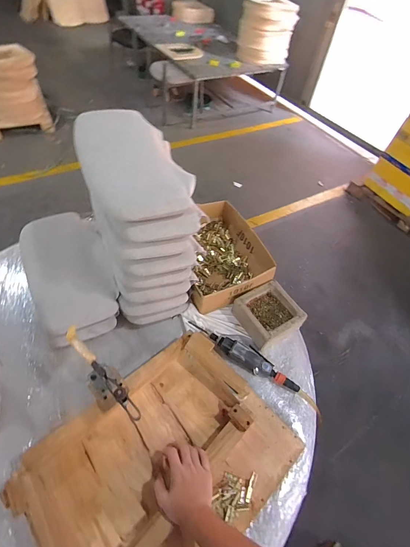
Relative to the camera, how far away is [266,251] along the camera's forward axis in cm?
103.2

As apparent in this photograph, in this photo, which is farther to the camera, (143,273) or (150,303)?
(150,303)

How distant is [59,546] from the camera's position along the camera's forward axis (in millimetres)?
599

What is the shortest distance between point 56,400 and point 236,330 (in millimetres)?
538

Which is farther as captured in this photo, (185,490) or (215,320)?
(215,320)

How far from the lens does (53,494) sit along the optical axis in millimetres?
646

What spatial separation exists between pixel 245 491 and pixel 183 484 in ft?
0.511

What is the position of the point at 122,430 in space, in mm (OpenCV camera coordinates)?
(-201, 382, 724)

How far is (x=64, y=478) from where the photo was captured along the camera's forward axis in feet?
2.180

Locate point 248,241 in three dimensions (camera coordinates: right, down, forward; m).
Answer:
(0.163, -0.122, 1.114)

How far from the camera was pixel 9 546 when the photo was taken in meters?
0.604

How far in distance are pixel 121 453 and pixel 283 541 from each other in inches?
15.66

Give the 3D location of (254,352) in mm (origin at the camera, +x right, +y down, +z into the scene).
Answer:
(143, 228, 853)

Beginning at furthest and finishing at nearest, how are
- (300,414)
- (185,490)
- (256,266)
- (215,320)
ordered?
(256,266)
(215,320)
(300,414)
(185,490)

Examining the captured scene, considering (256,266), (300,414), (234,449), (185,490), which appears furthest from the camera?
(256,266)

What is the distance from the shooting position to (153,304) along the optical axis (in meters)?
0.852

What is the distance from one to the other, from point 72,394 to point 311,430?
2.122ft

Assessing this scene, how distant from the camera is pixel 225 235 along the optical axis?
3.839 ft

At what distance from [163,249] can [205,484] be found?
20.29 inches

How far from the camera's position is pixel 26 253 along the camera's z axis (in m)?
0.910

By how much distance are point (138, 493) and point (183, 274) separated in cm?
51.8

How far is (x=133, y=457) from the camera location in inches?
27.42

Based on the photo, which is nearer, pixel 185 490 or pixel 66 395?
pixel 185 490
